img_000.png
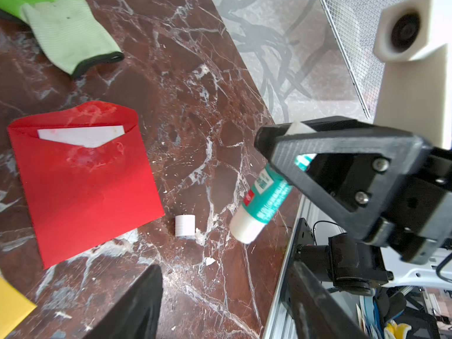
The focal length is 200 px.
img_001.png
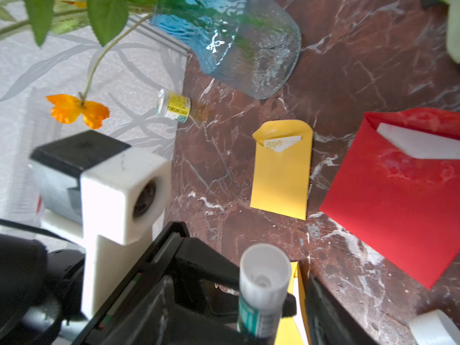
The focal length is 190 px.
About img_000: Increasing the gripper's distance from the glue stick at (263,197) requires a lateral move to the left.
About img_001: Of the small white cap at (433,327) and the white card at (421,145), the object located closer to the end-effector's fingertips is the small white cap.
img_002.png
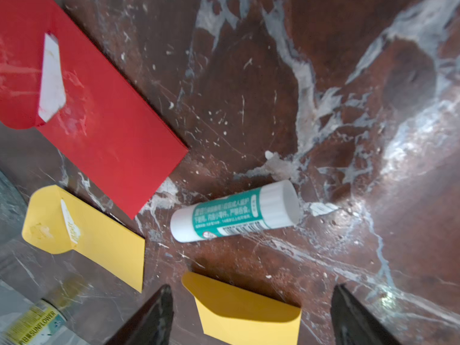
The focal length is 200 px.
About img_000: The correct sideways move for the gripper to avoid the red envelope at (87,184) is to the right.
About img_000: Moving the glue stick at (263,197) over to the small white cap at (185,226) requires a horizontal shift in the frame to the left.
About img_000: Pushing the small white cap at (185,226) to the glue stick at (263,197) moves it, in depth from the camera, closer
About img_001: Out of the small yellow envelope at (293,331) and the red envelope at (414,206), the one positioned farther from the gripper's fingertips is the small yellow envelope.
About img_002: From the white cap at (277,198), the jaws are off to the left as seen in the photo.
